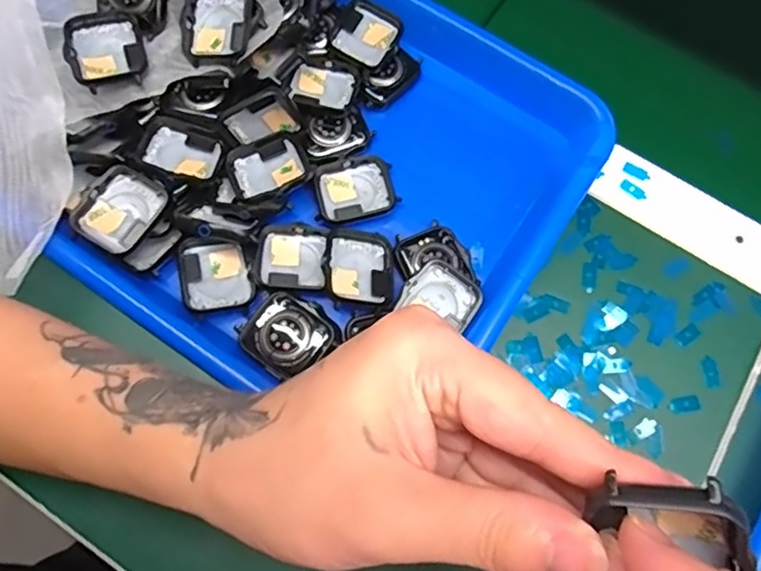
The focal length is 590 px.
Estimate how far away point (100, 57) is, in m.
0.313
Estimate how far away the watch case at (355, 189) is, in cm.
34.1
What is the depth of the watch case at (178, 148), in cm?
33.0
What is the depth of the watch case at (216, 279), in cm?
31.9
